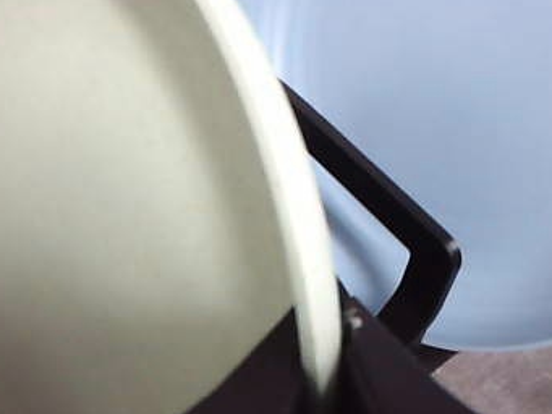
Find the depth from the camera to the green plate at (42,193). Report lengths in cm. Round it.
Somewhere near 18 cm.
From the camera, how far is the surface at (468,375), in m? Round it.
Maybe 0.29 m.
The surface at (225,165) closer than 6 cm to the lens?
No
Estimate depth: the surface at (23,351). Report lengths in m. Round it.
The surface at (23,351) sits about 0.20 m away.
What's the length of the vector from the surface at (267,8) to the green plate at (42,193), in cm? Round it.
Roughly 15 cm in a straight line.
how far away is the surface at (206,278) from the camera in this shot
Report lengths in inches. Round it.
Around 6 in.
